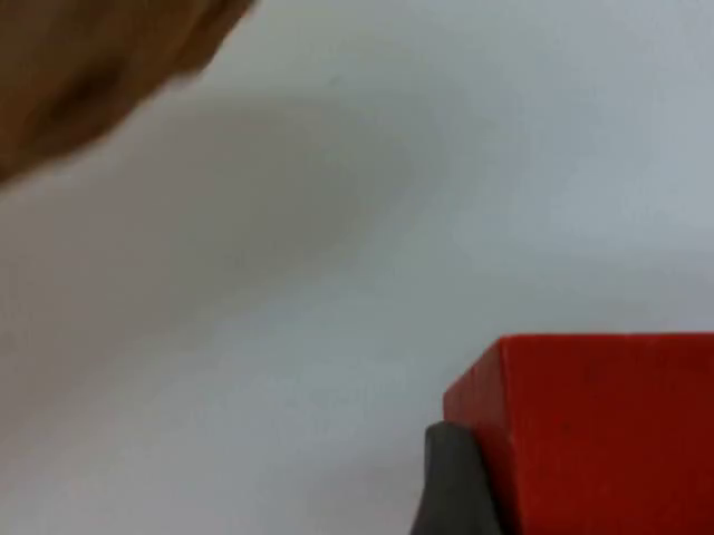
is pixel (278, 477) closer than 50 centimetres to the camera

yep

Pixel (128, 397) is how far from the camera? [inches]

8.6 inches

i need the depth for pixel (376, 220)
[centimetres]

24.3 centimetres

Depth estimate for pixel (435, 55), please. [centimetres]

26.3 centimetres

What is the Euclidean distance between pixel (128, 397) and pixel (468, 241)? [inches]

5.0 inches

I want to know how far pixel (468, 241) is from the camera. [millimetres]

246 millimetres

